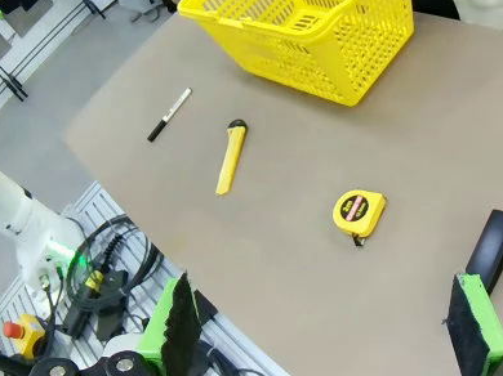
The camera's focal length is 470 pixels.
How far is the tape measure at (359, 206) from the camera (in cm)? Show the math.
Physical span ≈ 5.9 cm
Opposite edges: (347, 233), (367, 191)
Span in pixels = √((367 − 347)² + (233 − 191)²) = 47 px
Distance from the camera = focal length × physical span ÷ span in pixels = 470 × 5.9 ÷ 47 = 59.0 cm
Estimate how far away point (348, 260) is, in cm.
60.2
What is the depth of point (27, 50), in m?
3.651
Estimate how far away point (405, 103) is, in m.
0.704
